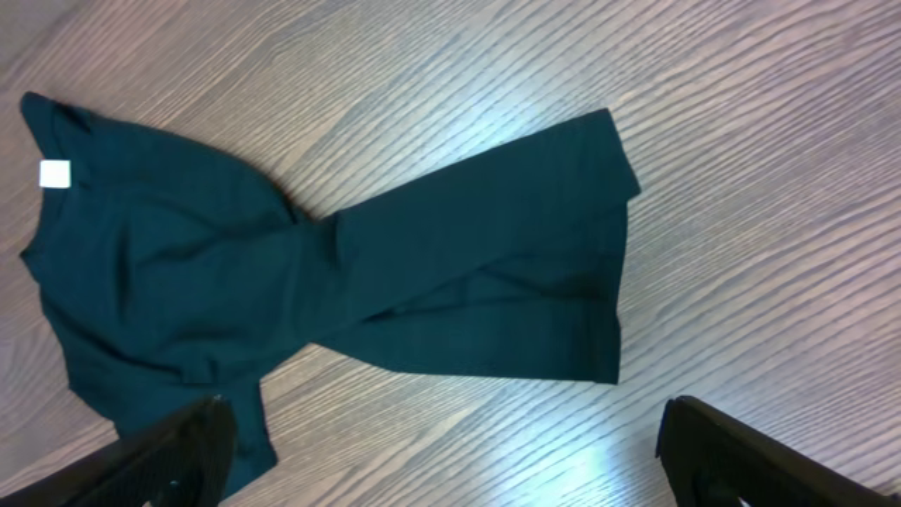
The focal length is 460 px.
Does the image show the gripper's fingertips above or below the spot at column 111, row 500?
above
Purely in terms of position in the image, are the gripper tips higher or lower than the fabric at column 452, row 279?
lower
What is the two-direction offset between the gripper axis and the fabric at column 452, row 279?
right 0.3 centimetres and down 11.6 centimetres
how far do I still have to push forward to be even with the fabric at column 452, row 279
about 27.9 centimetres
